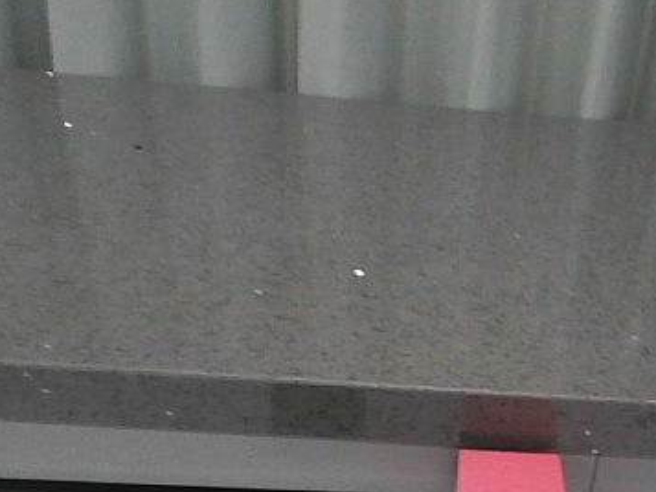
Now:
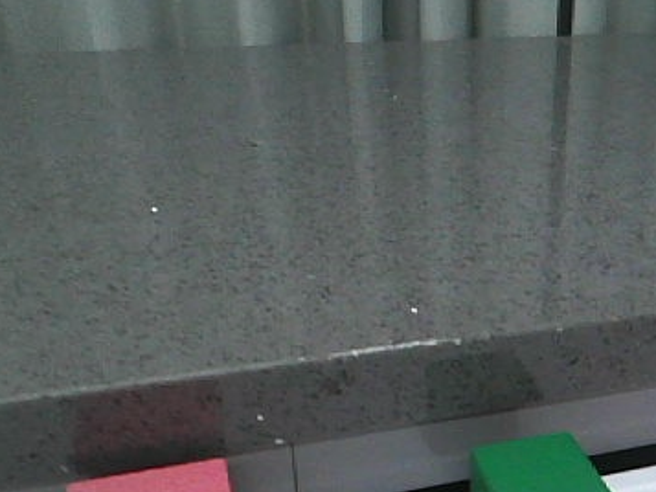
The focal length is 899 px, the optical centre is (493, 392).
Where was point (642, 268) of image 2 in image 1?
out of view
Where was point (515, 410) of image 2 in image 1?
out of view
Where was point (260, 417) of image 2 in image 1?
[587, 432]
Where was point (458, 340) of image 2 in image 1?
out of view
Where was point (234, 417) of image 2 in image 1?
[570, 429]
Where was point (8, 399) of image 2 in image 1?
[440, 388]
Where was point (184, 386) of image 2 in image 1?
[546, 401]
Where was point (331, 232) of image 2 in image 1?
[649, 303]
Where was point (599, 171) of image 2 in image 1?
out of view
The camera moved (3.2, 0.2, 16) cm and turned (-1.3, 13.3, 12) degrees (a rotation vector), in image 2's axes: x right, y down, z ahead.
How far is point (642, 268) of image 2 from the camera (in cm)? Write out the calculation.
Same point in image 1: out of view, so can't triangulate
Depth by eye ≈ 45.9 cm
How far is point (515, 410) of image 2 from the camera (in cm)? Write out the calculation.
Same point in image 1: out of view, so can't triangulate
Depth by eye ≈ 42.3 cm
